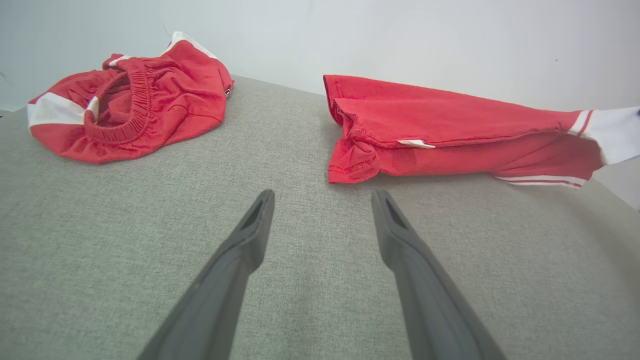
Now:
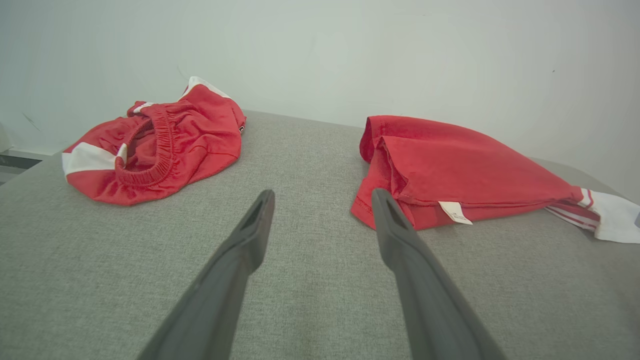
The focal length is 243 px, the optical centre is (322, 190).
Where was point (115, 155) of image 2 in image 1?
[85, 108]
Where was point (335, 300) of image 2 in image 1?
[315, 273]
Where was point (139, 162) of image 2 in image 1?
[112, 118]
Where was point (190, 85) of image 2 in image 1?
[173, 40]
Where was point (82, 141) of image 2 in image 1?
[49, 91]
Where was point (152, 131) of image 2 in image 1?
[128, 86]
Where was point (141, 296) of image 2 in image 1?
[106, 259]
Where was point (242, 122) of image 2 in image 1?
[228, 85]
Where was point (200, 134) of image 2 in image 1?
[180, 92]
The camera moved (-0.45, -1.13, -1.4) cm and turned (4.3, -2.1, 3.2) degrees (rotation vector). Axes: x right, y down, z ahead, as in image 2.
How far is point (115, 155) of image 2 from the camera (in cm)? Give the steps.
Match in image 1: (85, 108)
Lens distortion: too large to triangulate
Depth ≈ 25.5 cm
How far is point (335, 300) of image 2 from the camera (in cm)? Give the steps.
Match in image 1: (315, 273)
Lens distortion: small
With the camera's turn undone = (315, 273) rotated by (-4.3, 2.1, -3.2) degrees = (329, 294)
Shift in x = 329 − 335 = -6 px, too small to triangulate
Depth ≈ 19.6 cm
